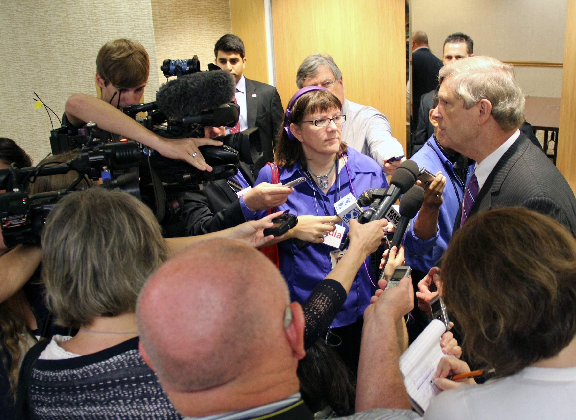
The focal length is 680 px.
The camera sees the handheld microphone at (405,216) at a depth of 177 centimeters.
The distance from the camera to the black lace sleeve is 145 centimeters.
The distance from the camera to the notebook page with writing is 139 centimeters.
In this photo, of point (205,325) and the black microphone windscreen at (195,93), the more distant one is the black microphone windscreen at (195,93).
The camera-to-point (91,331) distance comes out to 129 centimeters.
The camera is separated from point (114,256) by 129 centimeters.
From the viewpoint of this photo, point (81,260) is 128 centimeters away.
